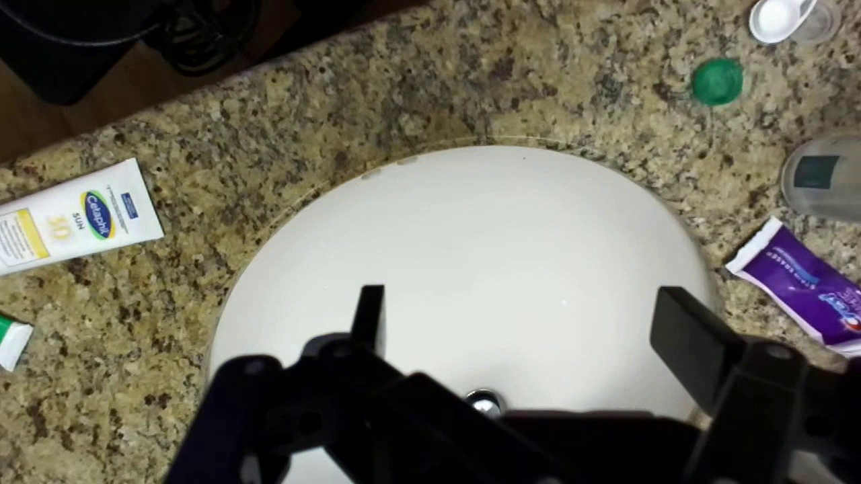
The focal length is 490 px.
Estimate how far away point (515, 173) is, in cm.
37.2
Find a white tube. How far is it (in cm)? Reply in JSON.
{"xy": [85, 217], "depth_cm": 35.9}
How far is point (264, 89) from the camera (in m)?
0.35
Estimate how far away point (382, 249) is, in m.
0.38
